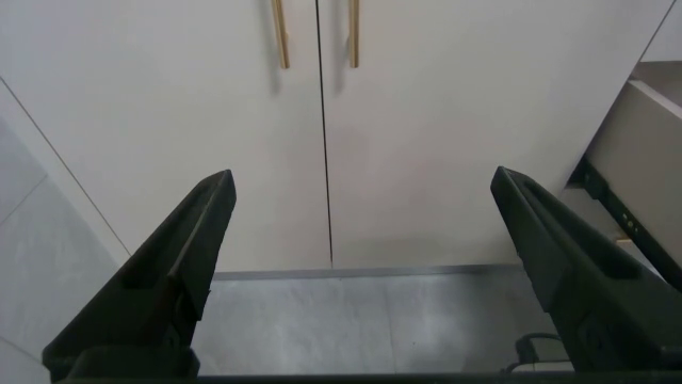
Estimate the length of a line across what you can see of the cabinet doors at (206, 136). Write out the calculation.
Real span ≈ 35.9 cm
Endpoints: (47, 136), (323, 136)
Span in the image = 323 − 47 = 276 px
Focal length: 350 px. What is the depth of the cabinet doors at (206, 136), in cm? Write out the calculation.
Distance = focal length × real span / span in the image = 350 × 35.9 / 276 = 45.5 cm
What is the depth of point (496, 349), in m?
0.674
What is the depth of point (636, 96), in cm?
45.4
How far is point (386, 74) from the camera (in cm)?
39.9
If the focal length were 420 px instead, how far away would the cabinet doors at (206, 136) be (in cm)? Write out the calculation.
Distance = focal length × real span / span in the image = 420 × 35.9 / 276 = 54.6 cm
